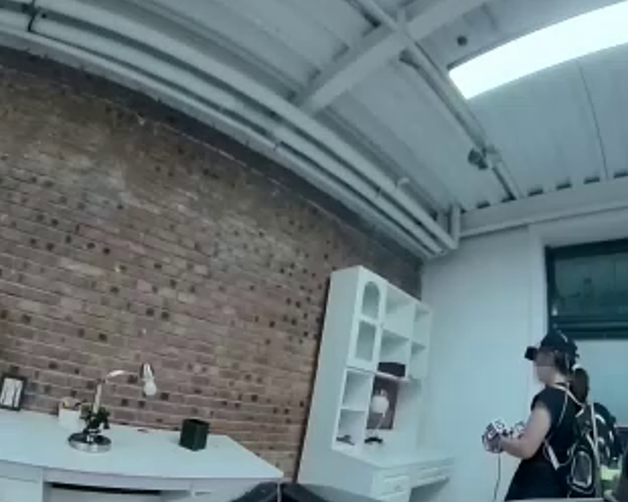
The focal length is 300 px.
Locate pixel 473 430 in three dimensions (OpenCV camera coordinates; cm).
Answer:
(127.5, 129.3, 197.1)

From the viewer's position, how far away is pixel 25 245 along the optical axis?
1.054m

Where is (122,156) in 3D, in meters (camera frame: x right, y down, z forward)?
(-0.975, -0.545, 1.467)

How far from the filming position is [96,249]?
49.86 inches

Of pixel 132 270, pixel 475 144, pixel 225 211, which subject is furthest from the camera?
pixel 475 144

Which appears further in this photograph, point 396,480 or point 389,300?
point 389,300

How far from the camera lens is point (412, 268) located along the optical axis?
302.7 centimetres

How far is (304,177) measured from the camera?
2.282 meters

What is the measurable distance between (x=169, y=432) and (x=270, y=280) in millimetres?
1060

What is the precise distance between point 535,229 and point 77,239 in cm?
323.0

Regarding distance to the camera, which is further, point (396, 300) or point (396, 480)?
point (396, 300)

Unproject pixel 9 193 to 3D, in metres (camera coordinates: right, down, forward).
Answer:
(-1.359, -0.367, 1.053)

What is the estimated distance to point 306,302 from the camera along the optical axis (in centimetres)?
203.2

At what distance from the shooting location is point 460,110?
6.530 feet

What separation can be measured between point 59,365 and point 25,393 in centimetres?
20.4

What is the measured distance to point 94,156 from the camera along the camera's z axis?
53.76 inches

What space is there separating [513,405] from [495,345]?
1.637 feet

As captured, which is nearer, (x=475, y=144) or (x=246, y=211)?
(x=246, y=211)

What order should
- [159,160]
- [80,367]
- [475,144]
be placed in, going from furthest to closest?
[475,144] → [159,160] → [80,367]

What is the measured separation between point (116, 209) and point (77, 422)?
1.028m

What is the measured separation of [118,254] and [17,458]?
1.021 metres

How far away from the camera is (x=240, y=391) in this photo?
1.555 m

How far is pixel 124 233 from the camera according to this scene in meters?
1.377
